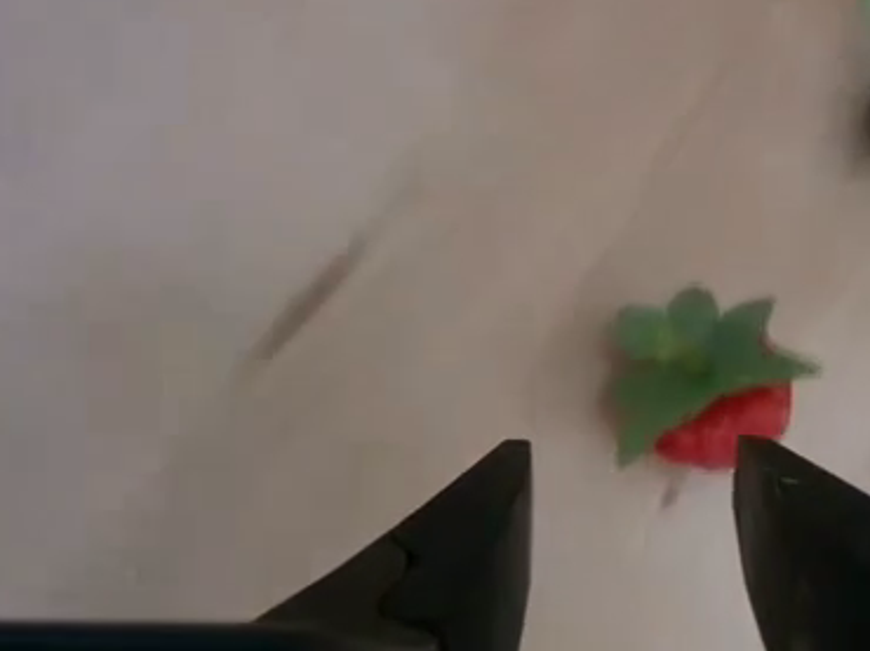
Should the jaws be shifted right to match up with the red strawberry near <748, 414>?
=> yes
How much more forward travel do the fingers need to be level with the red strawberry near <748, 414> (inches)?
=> Around 1.5 in to go.
